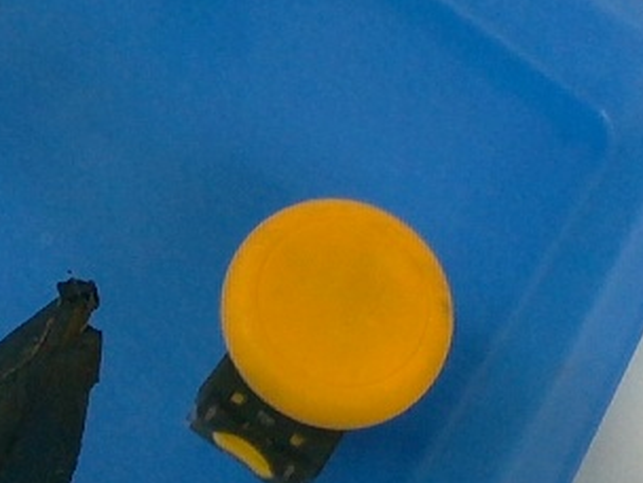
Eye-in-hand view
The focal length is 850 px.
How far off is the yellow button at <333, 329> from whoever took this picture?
Approx. 13.5 cm.
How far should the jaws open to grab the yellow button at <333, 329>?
Approx. 3.8 cm.
